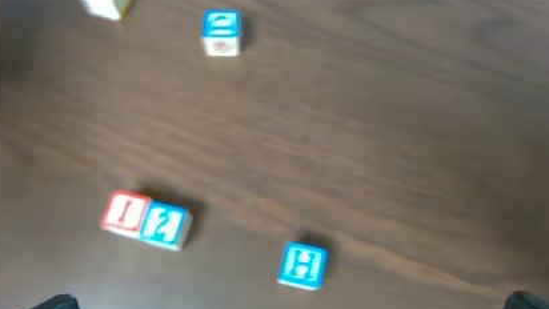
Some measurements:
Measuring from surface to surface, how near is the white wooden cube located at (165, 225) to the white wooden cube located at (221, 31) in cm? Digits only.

15.2

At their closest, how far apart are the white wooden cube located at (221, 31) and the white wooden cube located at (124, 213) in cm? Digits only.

14.9

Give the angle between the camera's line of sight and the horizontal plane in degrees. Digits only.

70

